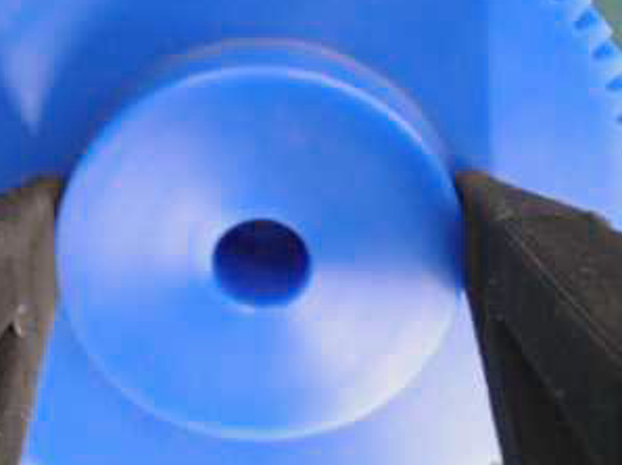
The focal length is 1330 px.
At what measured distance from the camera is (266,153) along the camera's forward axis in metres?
0.150

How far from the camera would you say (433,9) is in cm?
15.8

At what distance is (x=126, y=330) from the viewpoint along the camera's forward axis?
0.159m

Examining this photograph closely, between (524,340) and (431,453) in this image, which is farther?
(431,453)

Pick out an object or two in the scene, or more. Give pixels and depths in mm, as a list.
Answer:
- small gear (259,259): 165 mm

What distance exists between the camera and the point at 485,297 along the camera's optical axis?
0.484 ft

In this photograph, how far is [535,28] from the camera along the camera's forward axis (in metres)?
0.158

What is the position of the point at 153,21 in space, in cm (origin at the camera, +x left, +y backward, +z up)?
(1.9, -15.9, 2.5)

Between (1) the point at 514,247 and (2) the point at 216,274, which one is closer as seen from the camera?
(1) the point at 514,247

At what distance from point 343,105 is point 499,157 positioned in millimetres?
28

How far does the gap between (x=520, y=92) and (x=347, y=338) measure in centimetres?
3.7

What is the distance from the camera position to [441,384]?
17.2 centimetres

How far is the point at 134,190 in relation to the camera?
0.498ft

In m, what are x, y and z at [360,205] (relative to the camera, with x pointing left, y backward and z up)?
(-0.006, -0.153, 0.003)

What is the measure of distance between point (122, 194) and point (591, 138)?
0.191 ft

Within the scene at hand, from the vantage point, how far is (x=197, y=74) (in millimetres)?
146

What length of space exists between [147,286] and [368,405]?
0.100ft

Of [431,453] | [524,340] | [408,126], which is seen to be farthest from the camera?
[431,453]
